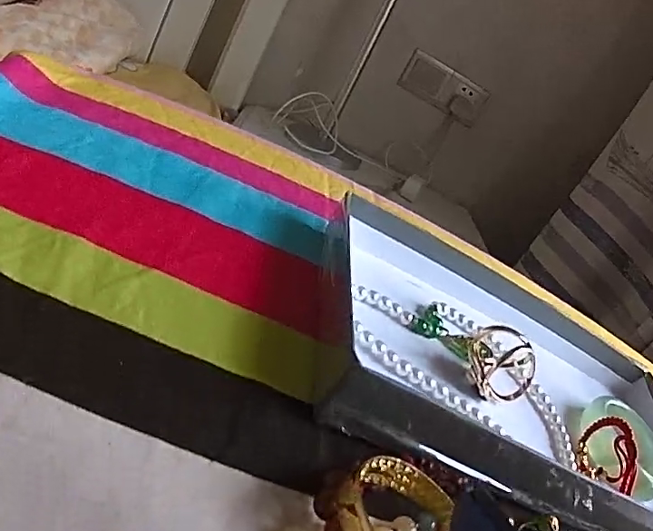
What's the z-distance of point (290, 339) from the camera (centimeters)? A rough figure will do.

About 25 cm

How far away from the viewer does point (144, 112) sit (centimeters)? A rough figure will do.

About 39 cm

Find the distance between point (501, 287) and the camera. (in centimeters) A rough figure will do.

About 37 cm

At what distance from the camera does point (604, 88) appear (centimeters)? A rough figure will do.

About 106 cm

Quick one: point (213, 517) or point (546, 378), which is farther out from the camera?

Point (546, 378)

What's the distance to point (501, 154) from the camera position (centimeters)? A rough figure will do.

About 115 cm

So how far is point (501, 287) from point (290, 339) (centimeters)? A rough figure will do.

About 19 cm

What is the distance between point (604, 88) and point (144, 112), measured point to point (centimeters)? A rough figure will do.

About 103 cm

